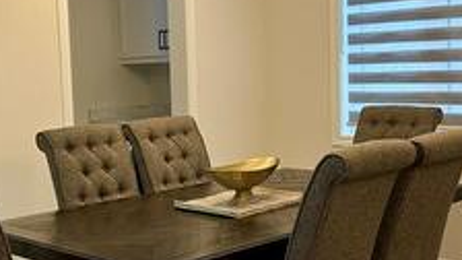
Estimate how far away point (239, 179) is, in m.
2.895
